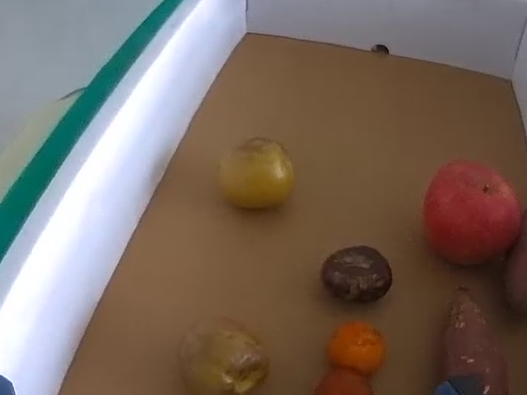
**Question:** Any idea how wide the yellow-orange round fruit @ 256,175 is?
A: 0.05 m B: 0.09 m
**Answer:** A

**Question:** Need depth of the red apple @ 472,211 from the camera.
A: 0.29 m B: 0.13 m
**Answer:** A

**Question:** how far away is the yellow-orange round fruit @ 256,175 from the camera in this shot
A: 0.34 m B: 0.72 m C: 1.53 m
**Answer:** A

